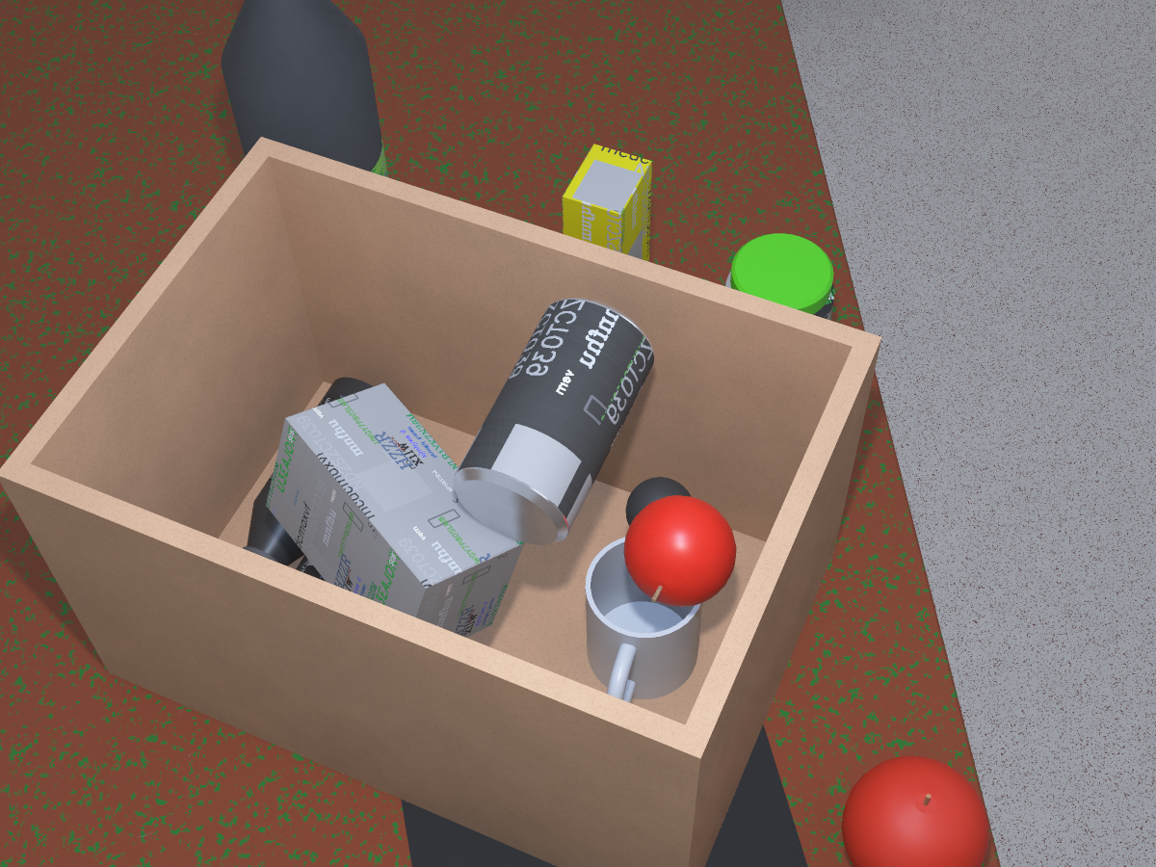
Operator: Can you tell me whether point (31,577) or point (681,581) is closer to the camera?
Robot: Point (681,581).
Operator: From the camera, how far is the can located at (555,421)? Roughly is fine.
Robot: ~81cm.
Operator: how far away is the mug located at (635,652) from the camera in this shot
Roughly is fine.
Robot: ~90cm.
